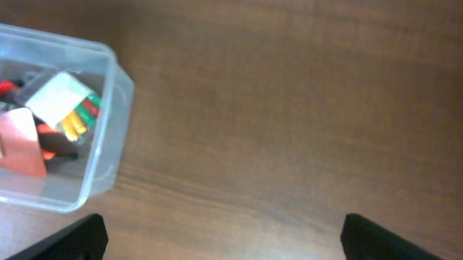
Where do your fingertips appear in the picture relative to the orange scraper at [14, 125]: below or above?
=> The fingertips appear below the orange scraper at [14, 125] in the picture.
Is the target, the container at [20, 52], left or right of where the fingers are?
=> The answer is left.
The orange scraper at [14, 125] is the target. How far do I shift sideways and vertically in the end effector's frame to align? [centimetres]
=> It's 27.7 centimetres to the left and 5.1 centimetres down.
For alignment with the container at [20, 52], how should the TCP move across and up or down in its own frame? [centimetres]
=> To line the gripper up with the container at [20, 52] in its own frame, it should move 27.1 centimetres to the left and 3.8 centimetres up.
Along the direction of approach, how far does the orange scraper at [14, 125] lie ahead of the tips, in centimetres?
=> Looks like 22.8 centimetres.
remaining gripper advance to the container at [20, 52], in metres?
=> 0.273 metres along the approach axis.
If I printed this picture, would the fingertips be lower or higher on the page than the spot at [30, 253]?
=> In the picture, the fingertips appear higher than the spot at [30, 253].
